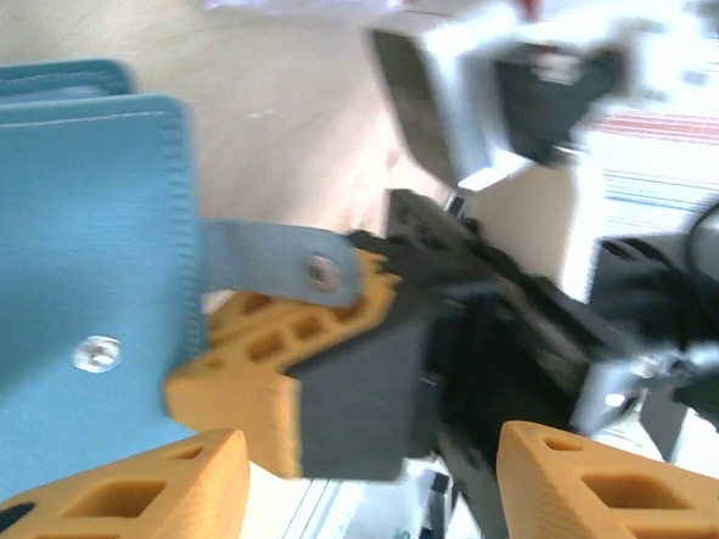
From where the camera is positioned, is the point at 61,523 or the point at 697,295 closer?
the point at 61,523

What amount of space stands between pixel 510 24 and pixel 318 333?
84mm

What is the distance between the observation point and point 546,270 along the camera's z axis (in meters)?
0.127

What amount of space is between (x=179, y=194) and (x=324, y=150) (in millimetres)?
130

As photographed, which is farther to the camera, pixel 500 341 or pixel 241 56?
pixel 241 56

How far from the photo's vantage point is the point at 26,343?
0.305ft

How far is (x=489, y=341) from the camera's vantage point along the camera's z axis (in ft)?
0.427

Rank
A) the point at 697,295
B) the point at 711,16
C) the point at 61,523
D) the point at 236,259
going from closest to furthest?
the point at 61,523
the point at 711,16
the point at 236,259
the point at 697,295

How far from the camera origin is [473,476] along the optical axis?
130mm

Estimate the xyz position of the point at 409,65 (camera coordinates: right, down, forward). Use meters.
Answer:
(0.012, -0.047, 0.110)

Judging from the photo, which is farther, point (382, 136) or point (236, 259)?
point (382, 136)

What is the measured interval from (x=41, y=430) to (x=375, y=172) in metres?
0.220

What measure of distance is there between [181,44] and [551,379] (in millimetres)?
137

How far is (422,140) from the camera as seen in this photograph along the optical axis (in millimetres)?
124

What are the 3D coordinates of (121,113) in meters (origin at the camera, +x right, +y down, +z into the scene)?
(-0.045, -0.029, 0.090)

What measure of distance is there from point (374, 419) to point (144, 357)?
2.35 inches

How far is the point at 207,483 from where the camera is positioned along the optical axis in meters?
0.074

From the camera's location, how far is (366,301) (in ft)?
0.410

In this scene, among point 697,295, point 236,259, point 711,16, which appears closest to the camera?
point 711,16

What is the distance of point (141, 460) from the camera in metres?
0.078

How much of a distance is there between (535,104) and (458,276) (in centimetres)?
4.7

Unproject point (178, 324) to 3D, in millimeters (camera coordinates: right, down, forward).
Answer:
(-45, 14, 118)

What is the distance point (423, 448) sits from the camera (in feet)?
0.465
